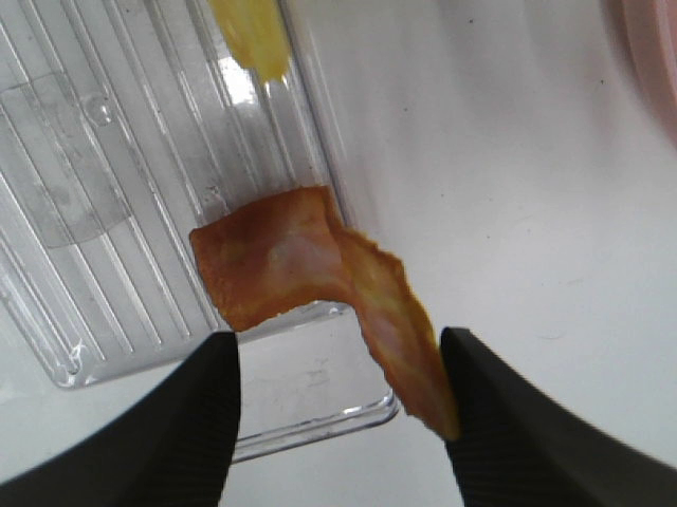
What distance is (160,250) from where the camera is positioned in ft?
0.589

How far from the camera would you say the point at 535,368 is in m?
0.209

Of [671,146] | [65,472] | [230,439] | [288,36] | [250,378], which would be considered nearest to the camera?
[65,472]

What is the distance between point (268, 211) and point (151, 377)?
8.2 cm

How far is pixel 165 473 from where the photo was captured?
7.2cm

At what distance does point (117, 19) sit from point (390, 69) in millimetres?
81

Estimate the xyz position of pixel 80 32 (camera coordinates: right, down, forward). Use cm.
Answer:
(-7.4, -5.7, 15.2)

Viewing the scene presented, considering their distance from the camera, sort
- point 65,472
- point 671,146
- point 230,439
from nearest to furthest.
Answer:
point 65,472 < point 230,439 < point 671,146

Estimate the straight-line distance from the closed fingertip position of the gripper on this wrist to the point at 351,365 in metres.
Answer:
0.085

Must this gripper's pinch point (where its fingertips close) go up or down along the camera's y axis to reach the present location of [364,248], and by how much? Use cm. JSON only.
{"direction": "up", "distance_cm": 2.8}

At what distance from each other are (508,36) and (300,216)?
0.279ft

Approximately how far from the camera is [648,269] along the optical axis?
0.640ft

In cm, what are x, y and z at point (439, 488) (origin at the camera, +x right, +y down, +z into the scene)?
(4.5, 11.3, 23.0)

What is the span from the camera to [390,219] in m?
0.181

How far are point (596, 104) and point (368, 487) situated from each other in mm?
177

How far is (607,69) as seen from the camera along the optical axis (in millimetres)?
166

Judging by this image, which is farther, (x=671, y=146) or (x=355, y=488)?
(x=355, y=488)

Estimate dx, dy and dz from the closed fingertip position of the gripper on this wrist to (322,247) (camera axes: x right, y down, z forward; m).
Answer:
(-0.005, -0.026, 0.057)

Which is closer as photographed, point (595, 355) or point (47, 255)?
point (47, 255)

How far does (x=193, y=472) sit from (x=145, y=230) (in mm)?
107

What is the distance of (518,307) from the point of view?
0.650 feet

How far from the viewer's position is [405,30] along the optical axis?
0.158 m

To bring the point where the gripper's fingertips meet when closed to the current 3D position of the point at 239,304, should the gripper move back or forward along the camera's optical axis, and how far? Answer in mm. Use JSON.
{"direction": "forward", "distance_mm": 60}

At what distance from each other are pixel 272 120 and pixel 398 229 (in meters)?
0.057

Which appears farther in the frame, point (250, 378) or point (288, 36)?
point (250, 378)

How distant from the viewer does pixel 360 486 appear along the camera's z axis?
0.227m

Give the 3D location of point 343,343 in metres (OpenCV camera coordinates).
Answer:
(0.003, 0.043, 0.199)
